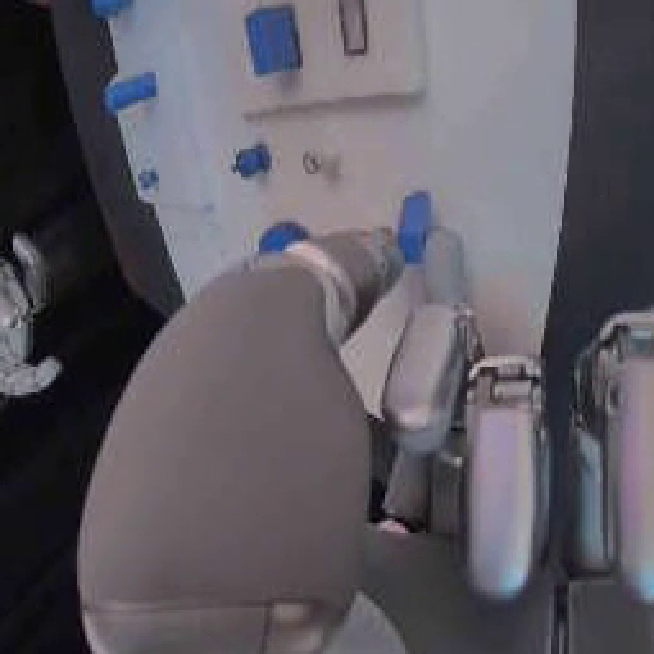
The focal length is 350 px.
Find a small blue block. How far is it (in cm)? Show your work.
Pixel: (273, 32)
Edge pixels: (268, 9), (278, 70)
Apparent size = √((278 - 268)² + (70 - 9)²) = 62 px
Physical size ≈ 2.2 cm
Distance = focal length × physical size / apparent size = 350 × 2.2 / 62 = 12.4 cm
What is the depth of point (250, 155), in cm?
17.7
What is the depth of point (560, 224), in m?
0.113
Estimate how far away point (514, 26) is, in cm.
9.0
